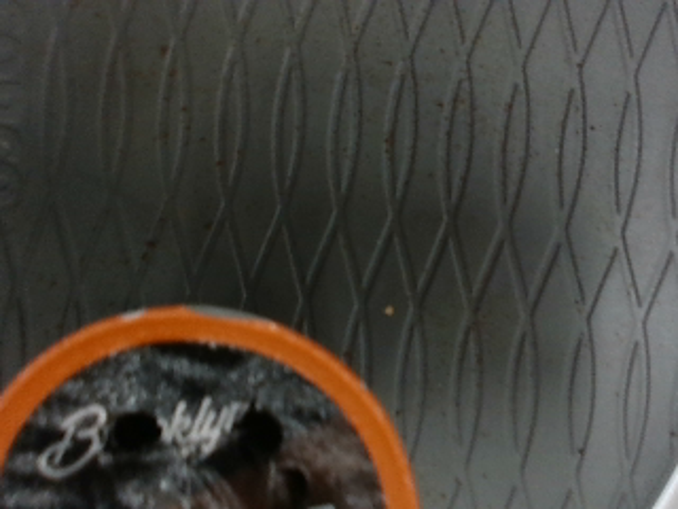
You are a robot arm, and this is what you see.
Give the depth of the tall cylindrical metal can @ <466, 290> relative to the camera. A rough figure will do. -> I can't spot any tall cylindrical metal can.
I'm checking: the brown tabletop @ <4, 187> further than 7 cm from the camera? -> I can't tell, because I don't see any brown tabletop.
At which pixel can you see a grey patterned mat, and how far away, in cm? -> <424, 170>, 11 cm
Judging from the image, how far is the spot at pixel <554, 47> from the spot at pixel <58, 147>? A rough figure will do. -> ~9 cm.
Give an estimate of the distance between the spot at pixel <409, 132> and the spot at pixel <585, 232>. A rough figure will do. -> ~4 cm.
